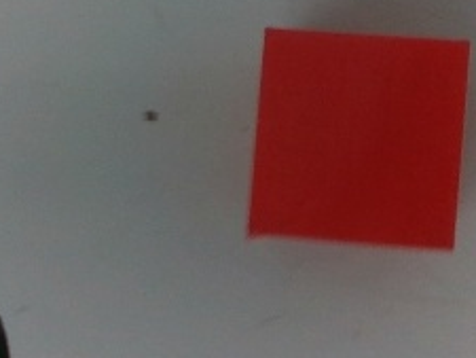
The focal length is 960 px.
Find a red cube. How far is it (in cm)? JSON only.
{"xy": [358, 153], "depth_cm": 22.4}
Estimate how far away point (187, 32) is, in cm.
28.6
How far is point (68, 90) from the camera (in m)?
0.289
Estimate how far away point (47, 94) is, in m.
0.289
